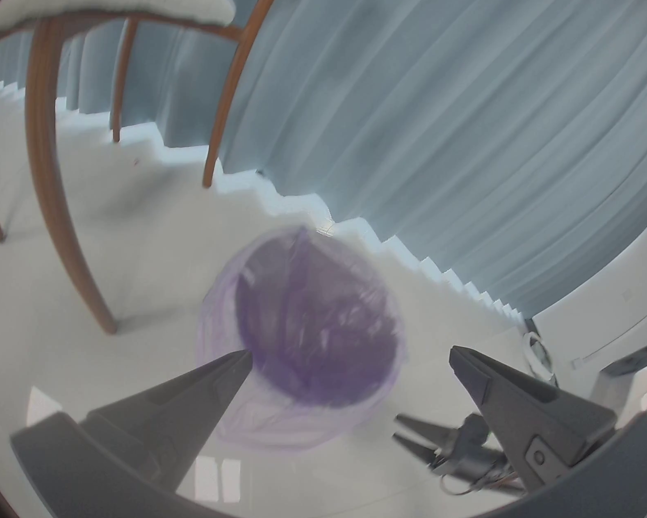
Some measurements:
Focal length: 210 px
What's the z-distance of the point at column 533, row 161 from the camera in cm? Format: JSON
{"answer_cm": 45.5}
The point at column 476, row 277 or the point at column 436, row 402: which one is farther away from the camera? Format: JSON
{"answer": "point at column 476, row 277"}
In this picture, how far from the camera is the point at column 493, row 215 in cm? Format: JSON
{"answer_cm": 68.1}
